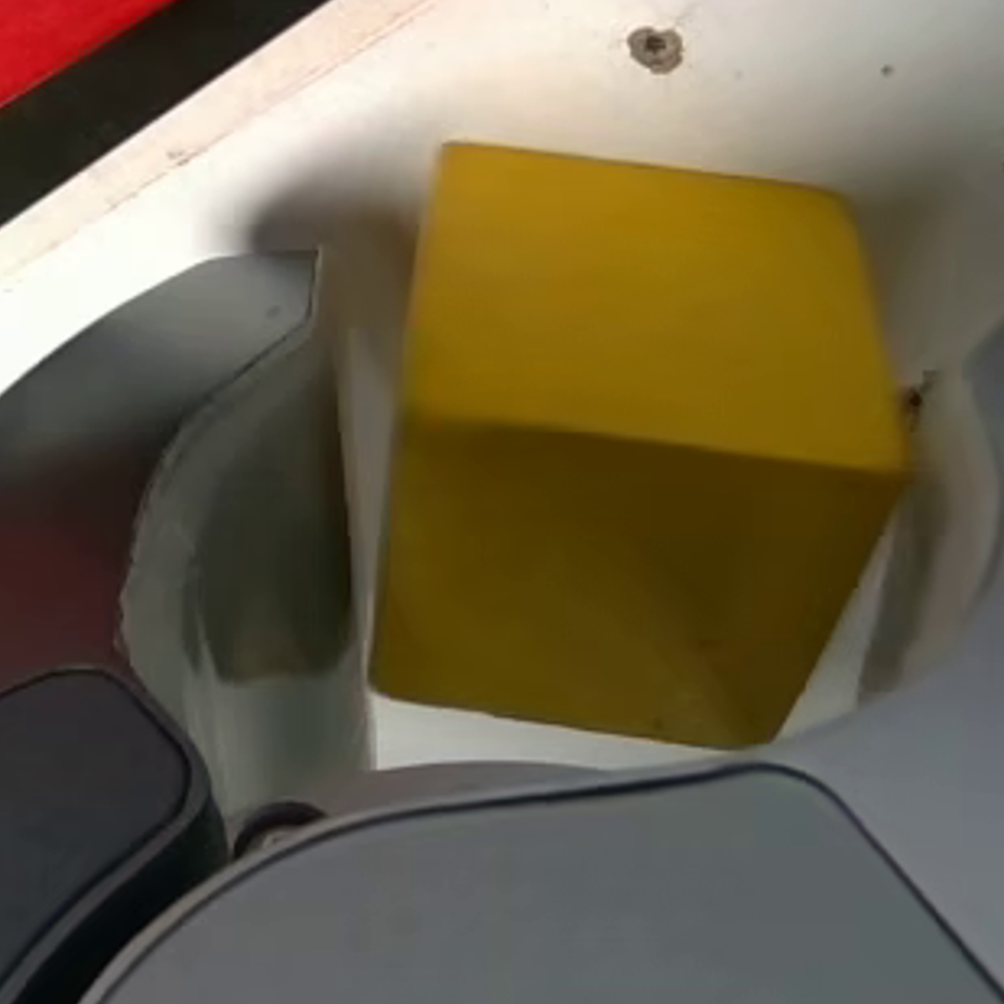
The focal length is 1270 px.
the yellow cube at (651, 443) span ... 5.3 cm
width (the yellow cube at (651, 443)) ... 3.8 cm
